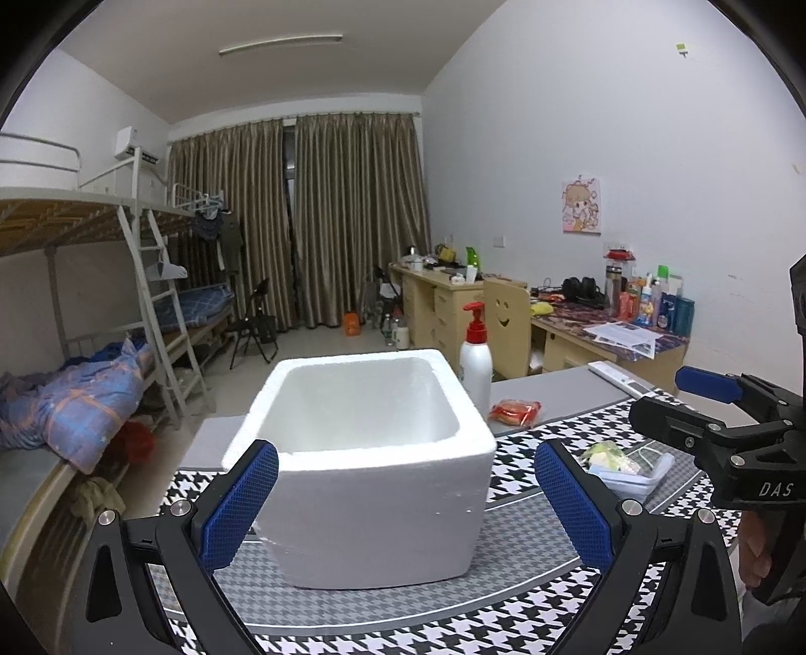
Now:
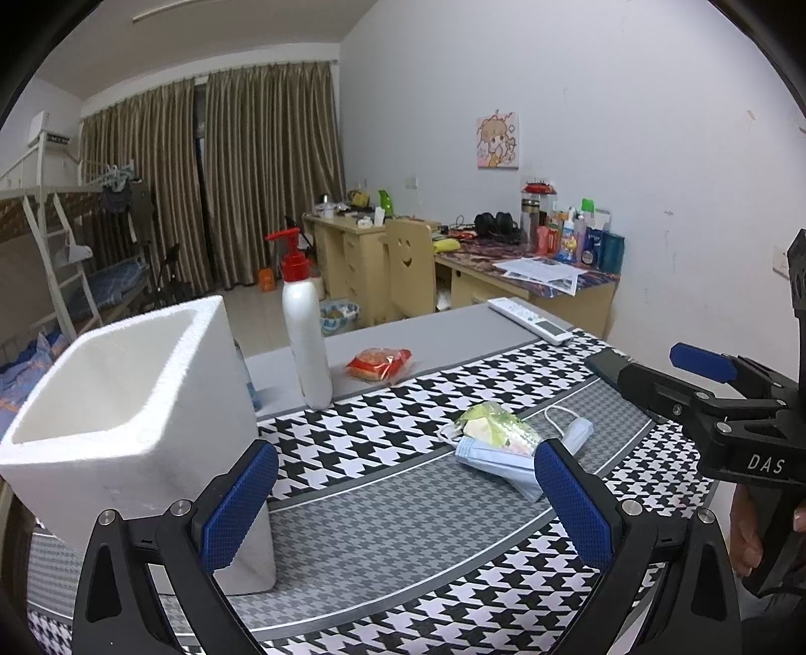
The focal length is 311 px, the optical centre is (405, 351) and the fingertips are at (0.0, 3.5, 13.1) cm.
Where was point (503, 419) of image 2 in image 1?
[616, 453]
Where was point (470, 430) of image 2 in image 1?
[594, 460]
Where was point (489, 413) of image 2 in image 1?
[607, 449]
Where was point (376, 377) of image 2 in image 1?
[517, 422]
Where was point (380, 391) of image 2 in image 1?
[521, 433]
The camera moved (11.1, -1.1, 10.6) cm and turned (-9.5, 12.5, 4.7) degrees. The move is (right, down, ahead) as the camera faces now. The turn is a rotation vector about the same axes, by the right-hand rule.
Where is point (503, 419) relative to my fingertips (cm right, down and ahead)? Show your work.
Same point in image 1: (616, 453)
Lens distortion: too large to triangulate
Depth by eye: about 27.9 cm
Right of the camera: about 9.3 cm
Down from the camera: about 6.5 cm
From the fingertips = (right, down, depth) - fingertips = (9.3, 6.5, 27.9) - (0.0, 3.5, 13.1) = (9.3, 3.0, 14.8) cm
Is that point where the fingertips would close? no
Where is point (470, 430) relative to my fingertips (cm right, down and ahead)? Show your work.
Same point in image 1: (594, 460)
Lens distortion: too large to triangulate
Depth by eye: about 28.5 cm
Right of the camera: about 6.1 cm
Down from the camera: about 7.5 cm
From the fingertips = (right, down, depth) - fingertips = (6.1, 7.5, 28.5) - (0.0, 3.5, 13.1) = (6.1, 4.0, 15.4) cm
Is that point where the fingertips would close? no
